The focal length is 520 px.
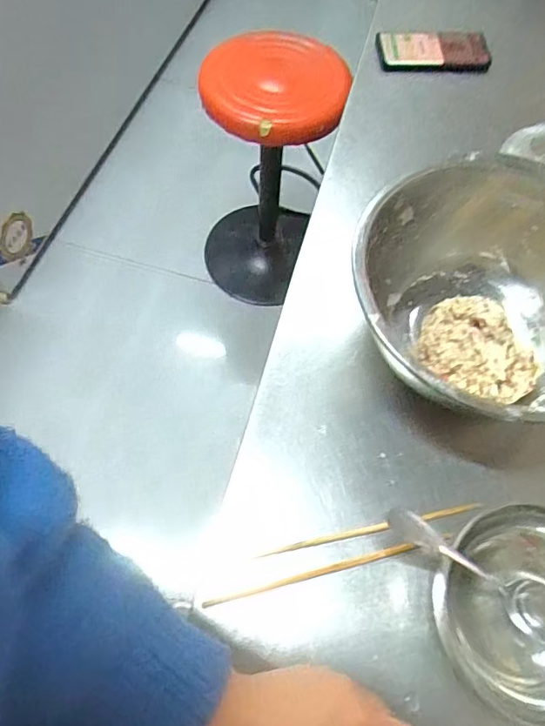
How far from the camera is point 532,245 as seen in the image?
56.5 centimetres

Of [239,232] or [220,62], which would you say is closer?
[220,62]

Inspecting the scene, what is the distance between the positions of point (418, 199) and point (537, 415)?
25.1cm

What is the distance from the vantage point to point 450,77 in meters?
0.77

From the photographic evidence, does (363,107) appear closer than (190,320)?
Yes

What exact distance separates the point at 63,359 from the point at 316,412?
107.5cm

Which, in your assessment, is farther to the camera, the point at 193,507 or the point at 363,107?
the point at 193,507

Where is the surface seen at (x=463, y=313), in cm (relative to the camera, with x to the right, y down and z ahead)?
(18.8, -4.8, 50.7)

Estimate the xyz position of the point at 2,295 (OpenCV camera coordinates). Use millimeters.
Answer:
(-736, -184, 1404)

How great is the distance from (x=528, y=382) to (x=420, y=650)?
0.27m

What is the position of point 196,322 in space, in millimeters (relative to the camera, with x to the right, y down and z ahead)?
(-223, -118, 1508)

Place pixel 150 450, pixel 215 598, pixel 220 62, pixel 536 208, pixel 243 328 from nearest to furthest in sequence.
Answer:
pixel 215 598 < pixel 536 208 < pixel 220 62 < pixel 150 450 < pixel 243 328

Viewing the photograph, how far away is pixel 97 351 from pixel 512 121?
1.13 m

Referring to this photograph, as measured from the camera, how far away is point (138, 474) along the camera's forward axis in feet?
4.19

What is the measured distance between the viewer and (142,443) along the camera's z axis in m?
1.33

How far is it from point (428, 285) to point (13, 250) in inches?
45.27

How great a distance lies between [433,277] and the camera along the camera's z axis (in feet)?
1.93

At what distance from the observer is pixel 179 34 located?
2412 millimetres

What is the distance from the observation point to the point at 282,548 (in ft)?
1.50

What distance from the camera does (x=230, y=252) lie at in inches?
61.54

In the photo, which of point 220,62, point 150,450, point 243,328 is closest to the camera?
point 220,62

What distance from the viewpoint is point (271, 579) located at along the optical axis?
44.5 centimetres

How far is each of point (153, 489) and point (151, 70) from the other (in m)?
1.68
